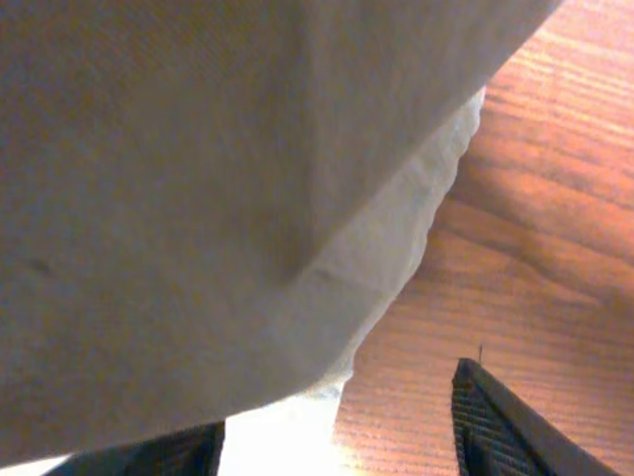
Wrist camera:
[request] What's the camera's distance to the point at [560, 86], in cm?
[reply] Its depth is about 20.1 centimetres.
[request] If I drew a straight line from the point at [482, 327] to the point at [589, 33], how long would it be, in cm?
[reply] 16.1 centimetres
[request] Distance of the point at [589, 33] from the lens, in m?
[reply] The point at [589, 33] sits about 0.208 metres away.
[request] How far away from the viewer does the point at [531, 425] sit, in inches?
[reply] Maybe 2.5 inches.
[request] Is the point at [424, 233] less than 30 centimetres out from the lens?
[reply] yep
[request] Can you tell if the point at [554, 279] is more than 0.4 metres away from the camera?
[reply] nope
